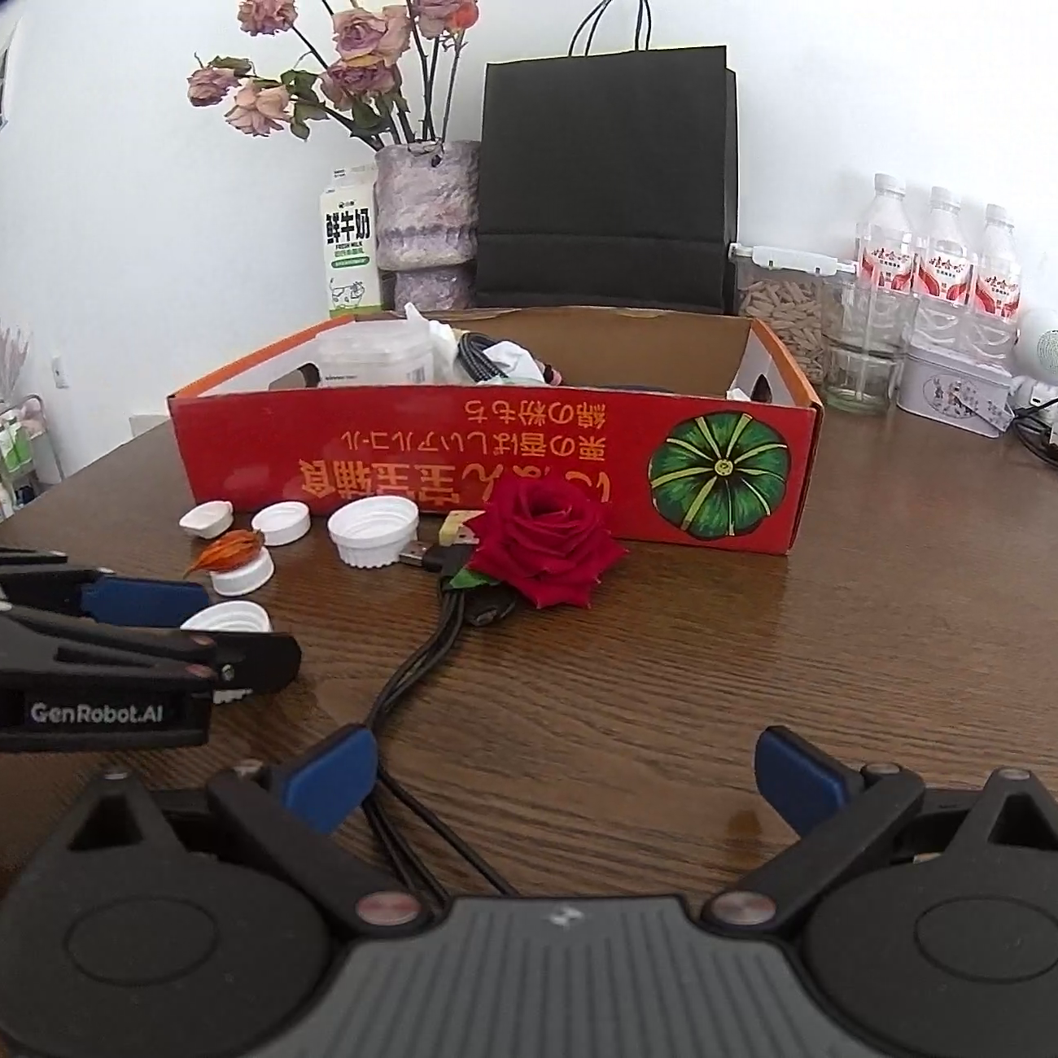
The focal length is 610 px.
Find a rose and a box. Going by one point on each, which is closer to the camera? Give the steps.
Rose: at (547, 541), depth ≈ 22.1 cm
Box: at (687, 465), depth ≈ 24.6 cm
Compare the depths: 22.1 < 24.6
Answer: rose
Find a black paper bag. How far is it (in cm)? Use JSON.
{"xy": [609, 159], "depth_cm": 46.6}
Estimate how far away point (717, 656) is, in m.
0.210
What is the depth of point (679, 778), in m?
0.167
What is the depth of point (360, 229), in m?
0.599
